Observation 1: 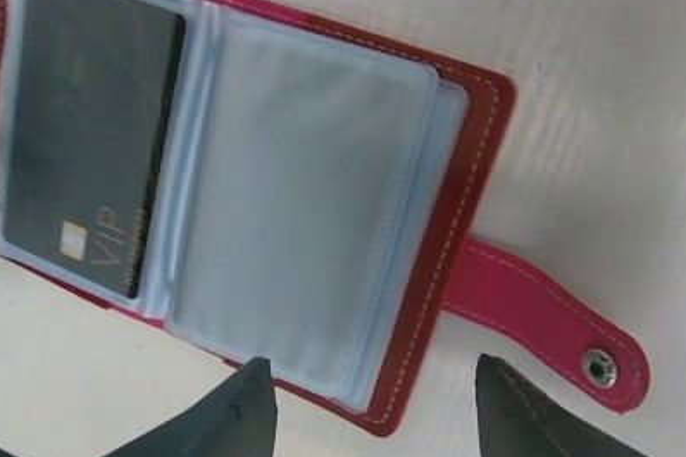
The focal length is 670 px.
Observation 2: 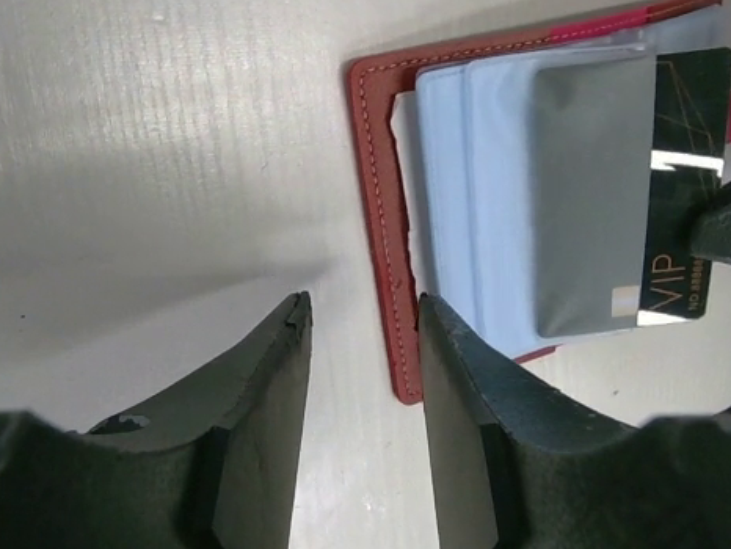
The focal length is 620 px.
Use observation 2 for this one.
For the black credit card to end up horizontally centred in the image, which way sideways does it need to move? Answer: left
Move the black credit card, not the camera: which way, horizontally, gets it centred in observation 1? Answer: right
